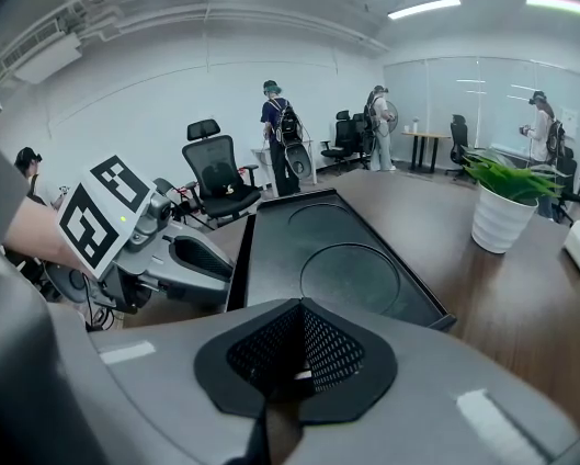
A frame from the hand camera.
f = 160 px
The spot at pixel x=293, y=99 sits 230.9 cm from the camera.
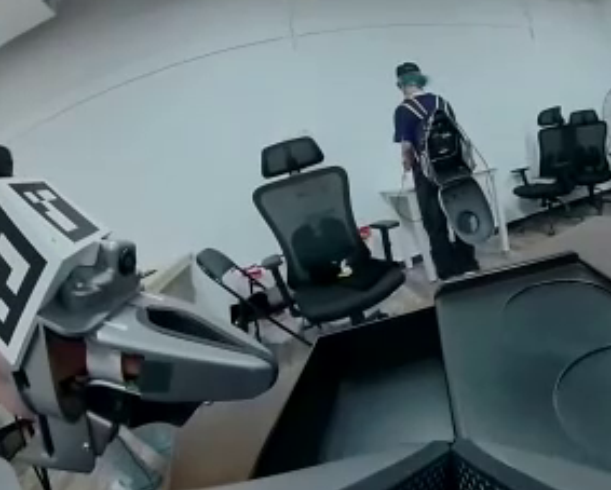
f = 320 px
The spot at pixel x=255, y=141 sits 260.4 cm from the camera.
